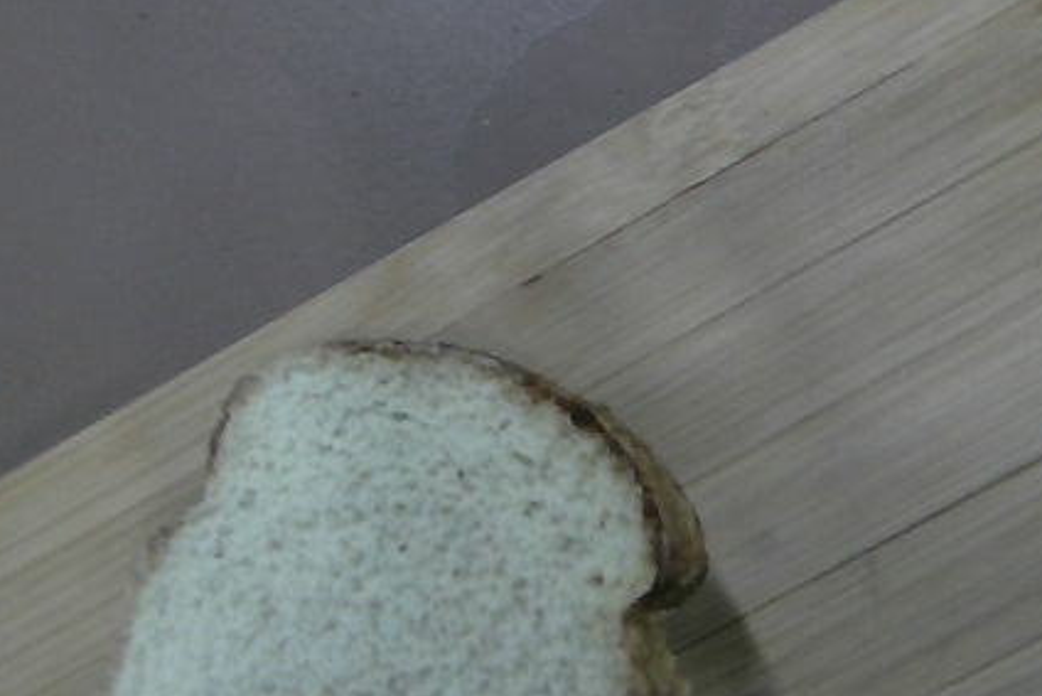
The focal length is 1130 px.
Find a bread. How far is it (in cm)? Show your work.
Position in the image: (433, 557)
Edges: (151, 579), (699, 579)
Apparent size = 699 - 151 = 548 px
Physical size ~ 8.3 cm
Distance = focal length * physical size / apparent size = 1130 * 8.3 / 548 = 17.1 cm
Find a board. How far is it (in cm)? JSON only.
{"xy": [940, 286], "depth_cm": 19.3}
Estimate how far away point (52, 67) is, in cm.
27.6
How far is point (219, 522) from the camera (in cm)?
17.3
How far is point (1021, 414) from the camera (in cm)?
18.4
